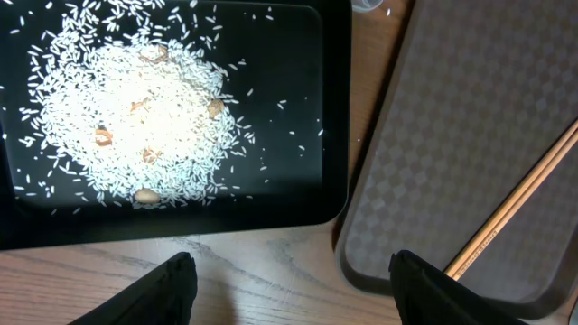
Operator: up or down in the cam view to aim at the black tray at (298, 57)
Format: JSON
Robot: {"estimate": "up"}
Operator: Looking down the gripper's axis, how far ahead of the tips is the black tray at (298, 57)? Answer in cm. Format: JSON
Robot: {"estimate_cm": 19.0}
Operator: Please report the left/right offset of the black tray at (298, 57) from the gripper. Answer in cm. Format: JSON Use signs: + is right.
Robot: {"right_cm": 0.6}
